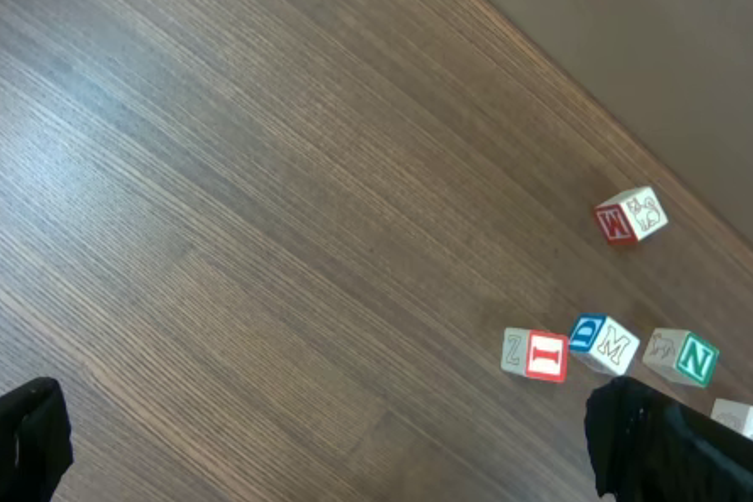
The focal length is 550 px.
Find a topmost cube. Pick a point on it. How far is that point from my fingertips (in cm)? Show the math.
Where the fingertips would meet: at (334, 406), depth ≈ 9.5 cm
Topmost cube: at (632, 217), depth ≈ 38.5 cm
Forward = object depth - fingertip depth = 38.5 - 9.5 = 29.0 cm
Right of the fingertips ≈ 20.7 cm
Down from the fingertips ≈ -3.0 cm
Distance = √(forward² + right² + down²) = √(29.0² + 20.7² + (-3.0)²) = 35.8 cm
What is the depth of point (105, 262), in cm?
33.5
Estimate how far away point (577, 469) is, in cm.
38.2
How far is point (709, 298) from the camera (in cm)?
42.6
